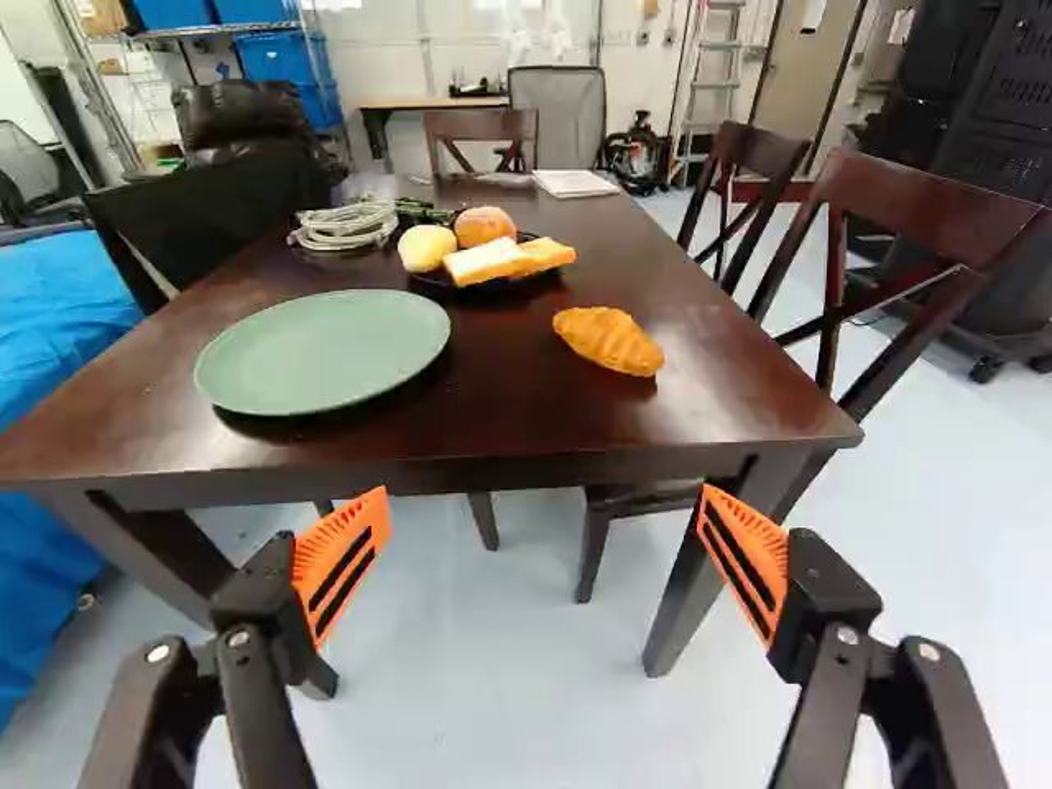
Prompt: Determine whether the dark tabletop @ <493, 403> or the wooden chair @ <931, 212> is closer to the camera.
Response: the dark tabletop

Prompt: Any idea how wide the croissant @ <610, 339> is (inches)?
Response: 2.5 in

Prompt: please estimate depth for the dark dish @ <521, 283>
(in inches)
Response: 23.0 in

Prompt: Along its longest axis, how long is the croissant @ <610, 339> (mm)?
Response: 132 mm

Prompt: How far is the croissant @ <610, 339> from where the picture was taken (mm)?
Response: 404 mm

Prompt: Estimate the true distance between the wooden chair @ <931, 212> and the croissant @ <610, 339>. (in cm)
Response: 51.2 cm

